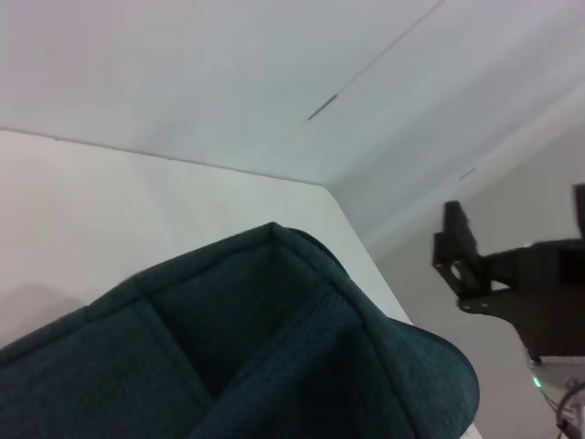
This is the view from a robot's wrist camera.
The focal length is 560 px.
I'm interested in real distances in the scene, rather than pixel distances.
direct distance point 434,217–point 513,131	42.6 cm
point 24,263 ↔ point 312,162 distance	45.5 cm
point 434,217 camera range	151.3 cm
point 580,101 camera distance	118.3 cm
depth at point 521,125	111.7 cm
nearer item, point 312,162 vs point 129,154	point 129,154
